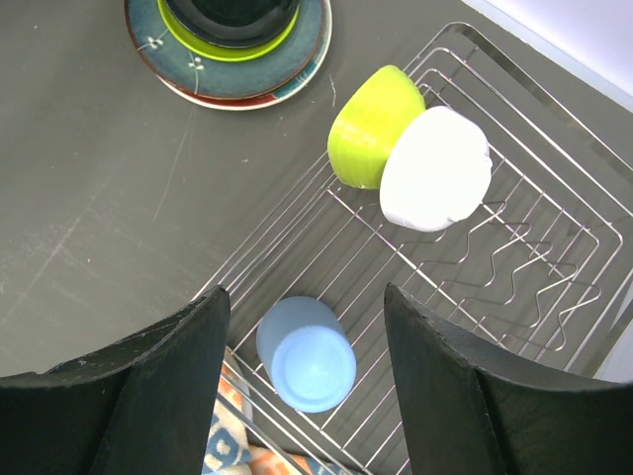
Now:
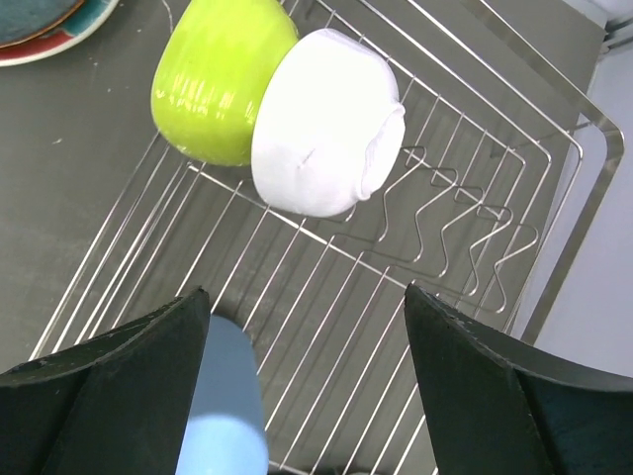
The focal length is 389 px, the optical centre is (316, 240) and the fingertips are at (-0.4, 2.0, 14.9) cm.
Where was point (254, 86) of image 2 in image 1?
[391, 136]
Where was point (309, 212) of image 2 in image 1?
[412, 225]
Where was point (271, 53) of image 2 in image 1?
[406, 117]
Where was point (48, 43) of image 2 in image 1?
[261, 100]
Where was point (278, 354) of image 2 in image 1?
[357, 354]
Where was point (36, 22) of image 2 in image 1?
[260, 88]
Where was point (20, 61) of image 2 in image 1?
[243, 108]
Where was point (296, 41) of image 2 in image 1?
[424, 110]
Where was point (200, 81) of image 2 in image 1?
[361, 127]
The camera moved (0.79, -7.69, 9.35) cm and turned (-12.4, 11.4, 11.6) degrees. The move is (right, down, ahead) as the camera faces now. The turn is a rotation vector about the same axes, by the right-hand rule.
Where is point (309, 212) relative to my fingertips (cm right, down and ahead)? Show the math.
Match in image 1: (412, 225)
Lens distortion: small
Without the rotation = (412, 225) rotated by (12.4, -11.4, -11.6) degrees = (321, 129)
Shift in y = 129 - 212 = -83 px
Pixels from centre = 129 - 240 = -111 px
Depth = (focal length * move down - pixels from centre * move ahead) / shift = (389 * (-7.69) - (-111) * 9.35) / (-83) = (-2991.41 - (-1037.85)) / (-83) = -1953.56 / (-83) = 23.5 cm
Right of the camera = (x - centre x) * depth / focal length = (309 - 316) * 23.5 / 389 = -0.4 cm
Down from the camera = (y - centre y) * depth / focal length = (212 - 240) * 23.5 / 389 = -1.7 cm
From the fingertips = (right, down, depth) - fingertips = (-0.4, -1.7, 23.5) - (-0.4, 2.0, 14.9) = (0.0, -3.7, 8.6) cm
Is that point where the fingertips would close? no
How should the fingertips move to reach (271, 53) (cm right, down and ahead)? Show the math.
Match in image 1: (406, 117)
Lens distortion: small
Without the rotation = (406, 117) rotated by (12.4, -11.4, -11.6) degrees = (295, 10)
Shift in y = 10 - 53 = -43 px
Pixels from centre = 10 - 240 = -230 px
Depth = (focal length * move down - pixels from centre * move ahead) / shift = (389 * (-7.69) - (-230) * 9.35) / (-43) = (-2991.41 - (-2150.5)) / (-43) = -840.91 / (-43) = 19.6 cm
Right of the camera = (x - centre x) * depth / focal length = (271 - 316) * 19.6 / 389 = -2.3 cm
Down from the camera = (y - centre y) * depth / focal length = (53 - 240) * 19.6 / 389 = -9.4 cm
From the fingertips = (right, down, depth) - fingertips = (-2.3, -9.4, 19.6) - (-0.4, 2.0, 14.9) = (-1.9, -11.4, 4.7) cm
Is that point where the fingertips would close? no
